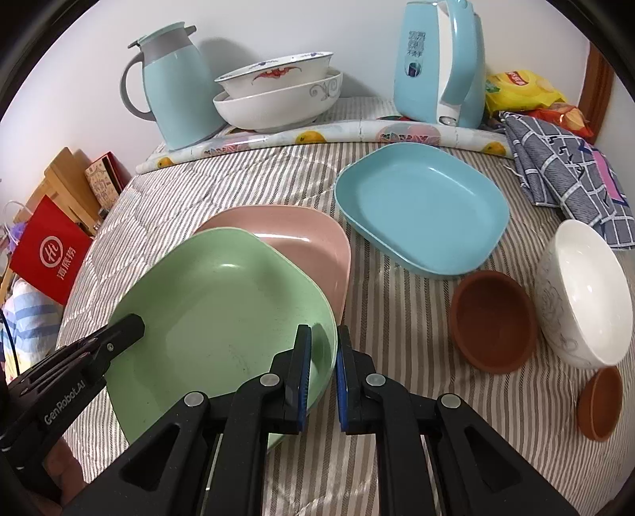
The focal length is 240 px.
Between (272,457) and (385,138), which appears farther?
(385,138)

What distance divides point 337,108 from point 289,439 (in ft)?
1.433

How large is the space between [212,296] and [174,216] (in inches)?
6.53

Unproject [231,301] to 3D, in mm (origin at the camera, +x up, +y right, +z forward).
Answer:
(-21, -61, 155)

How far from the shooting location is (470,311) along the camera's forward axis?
0.142m

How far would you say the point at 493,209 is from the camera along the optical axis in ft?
0.580

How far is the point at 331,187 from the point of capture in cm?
23.8

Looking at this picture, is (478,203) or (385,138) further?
(385,138)

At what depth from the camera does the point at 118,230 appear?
0.266 meters

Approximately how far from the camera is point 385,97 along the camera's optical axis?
36.2 centimetres

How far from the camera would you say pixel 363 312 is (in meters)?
0.169

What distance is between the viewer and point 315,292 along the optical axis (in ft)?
0.414

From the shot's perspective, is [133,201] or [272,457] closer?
[272,457]

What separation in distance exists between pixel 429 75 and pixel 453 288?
0.885ft

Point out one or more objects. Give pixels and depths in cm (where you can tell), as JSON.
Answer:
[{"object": "green plate", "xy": [222, 301], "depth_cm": 15.5}, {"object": "blue jug", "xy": [175, 83]}, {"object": "red bag", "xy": [47, 254]}, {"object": "checked cloth", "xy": [568, 175]}, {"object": "blue plate", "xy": [421, 206], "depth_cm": 20.5}, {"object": "blue kettle", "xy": [440, 63]}]

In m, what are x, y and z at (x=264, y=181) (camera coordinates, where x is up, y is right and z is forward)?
(0.100, -0.066, 0.257)

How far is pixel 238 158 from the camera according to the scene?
0.966 ft

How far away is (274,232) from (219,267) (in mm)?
57
